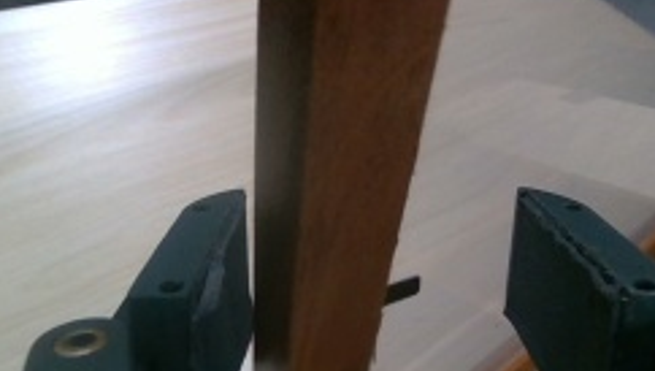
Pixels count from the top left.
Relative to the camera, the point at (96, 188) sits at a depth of 26.7 centimeters.
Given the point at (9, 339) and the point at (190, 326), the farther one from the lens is the point at (9, 339).
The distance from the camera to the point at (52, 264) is 23.7 centimeters.
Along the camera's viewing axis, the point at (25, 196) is 25.4 centimeters out.
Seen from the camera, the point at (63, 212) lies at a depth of 25.5 centimeters.
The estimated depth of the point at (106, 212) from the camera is 26.0 centimeters.
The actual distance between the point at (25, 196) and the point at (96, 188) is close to 2.9 centimeters.
